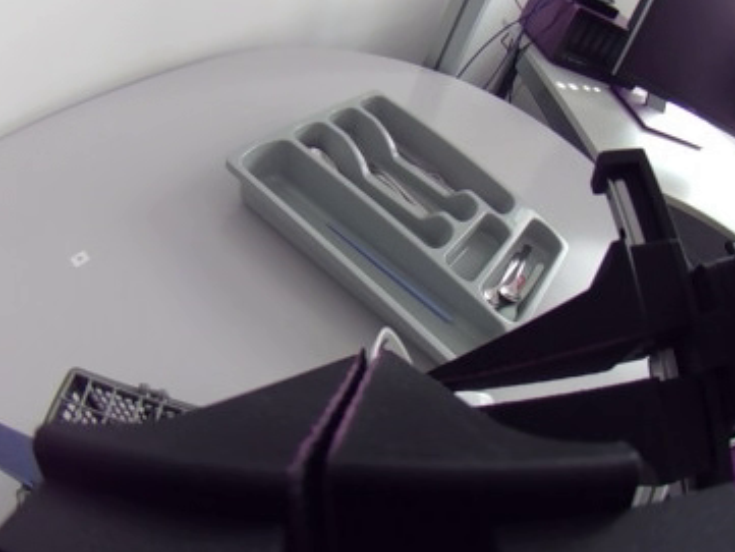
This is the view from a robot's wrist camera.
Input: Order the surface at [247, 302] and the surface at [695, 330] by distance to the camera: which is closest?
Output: The surface at [695, 330]
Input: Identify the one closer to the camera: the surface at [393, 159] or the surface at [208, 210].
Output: The surface at [208, 210]
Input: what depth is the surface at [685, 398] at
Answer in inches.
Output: 4.2 inches
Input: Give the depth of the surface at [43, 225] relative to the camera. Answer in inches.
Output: 16.5 inches
